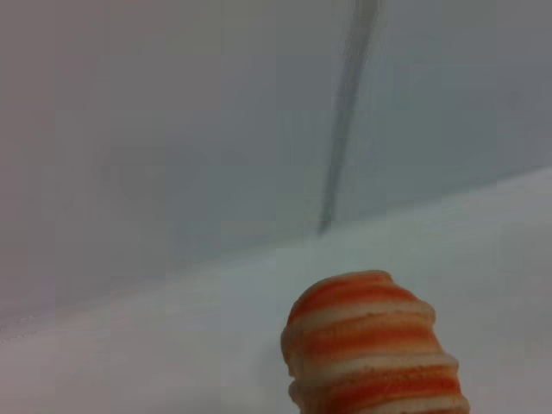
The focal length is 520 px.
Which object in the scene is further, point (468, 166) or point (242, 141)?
point (468, 166)

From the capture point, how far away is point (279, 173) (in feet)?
1.15

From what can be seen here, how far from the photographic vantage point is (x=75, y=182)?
0.30 m

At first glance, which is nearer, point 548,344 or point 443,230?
point 548,344

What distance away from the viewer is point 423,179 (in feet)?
1.36

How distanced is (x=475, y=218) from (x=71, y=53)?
326mm

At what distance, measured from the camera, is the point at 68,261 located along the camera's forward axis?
345 mm

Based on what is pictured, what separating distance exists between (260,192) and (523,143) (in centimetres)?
22.2

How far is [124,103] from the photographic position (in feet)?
0.89

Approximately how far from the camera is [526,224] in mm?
420

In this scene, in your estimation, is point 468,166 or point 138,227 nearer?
point 138,227

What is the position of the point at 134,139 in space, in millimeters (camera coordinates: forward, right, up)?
(289, -75, 38)

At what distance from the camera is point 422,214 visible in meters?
0.43

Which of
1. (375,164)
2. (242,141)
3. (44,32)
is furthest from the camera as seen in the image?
(375,164)

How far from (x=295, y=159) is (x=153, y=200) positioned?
0.312 feet

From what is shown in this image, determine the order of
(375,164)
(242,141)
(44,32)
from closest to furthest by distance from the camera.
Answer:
(44,32)
(242,141)
(375,164)

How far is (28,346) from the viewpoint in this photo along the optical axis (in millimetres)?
357

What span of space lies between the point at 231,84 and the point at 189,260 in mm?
151

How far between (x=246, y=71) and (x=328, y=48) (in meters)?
0.05

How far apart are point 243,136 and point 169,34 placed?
82mm

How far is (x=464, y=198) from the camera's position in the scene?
441 millimetres

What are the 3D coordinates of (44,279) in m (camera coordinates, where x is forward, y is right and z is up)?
(0.349, -0.149, -0.047)

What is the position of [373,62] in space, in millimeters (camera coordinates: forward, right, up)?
(308, 60, 86)
